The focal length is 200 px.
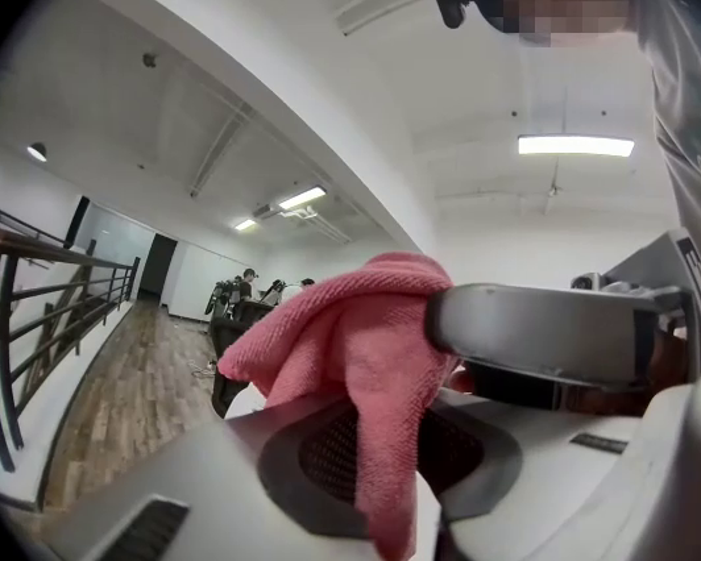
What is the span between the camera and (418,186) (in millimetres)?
2255

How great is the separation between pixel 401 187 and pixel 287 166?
2234 mm

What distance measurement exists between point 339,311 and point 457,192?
3176 millimetres

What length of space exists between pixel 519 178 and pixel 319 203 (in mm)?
3360

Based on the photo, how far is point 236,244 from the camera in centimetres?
534.9

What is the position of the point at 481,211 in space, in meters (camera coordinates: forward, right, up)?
(2.552, 1.990, 1.098)

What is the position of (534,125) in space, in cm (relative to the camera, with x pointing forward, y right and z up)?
(119.5, 184.3, 168.8)

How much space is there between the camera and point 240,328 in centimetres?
91.3

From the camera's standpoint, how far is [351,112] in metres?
1.287

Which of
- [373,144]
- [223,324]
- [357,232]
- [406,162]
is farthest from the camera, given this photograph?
[357,232]

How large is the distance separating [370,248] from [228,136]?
313.5 centimetres

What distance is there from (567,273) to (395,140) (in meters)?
2.716

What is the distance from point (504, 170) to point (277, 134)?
3.080m

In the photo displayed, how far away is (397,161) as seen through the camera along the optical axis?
1836 mm

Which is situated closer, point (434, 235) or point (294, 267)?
point (434, 235)

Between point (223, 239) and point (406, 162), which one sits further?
point (223, 239)

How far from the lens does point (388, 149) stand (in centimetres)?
169.6

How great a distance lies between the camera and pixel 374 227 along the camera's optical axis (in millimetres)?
3851

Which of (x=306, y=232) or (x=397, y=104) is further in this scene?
(x=306, y=232)

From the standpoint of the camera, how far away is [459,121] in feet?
5.329

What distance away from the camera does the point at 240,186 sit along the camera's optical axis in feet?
13.116

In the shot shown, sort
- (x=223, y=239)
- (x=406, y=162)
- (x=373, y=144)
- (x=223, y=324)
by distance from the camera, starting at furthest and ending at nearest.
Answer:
1. (x=223, y=239)
2. (x=406, y=162)
3. (x=373, y=144)
4. (x=223, y=324)

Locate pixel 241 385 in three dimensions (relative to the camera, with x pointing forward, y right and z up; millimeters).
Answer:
(969, -610, -562)
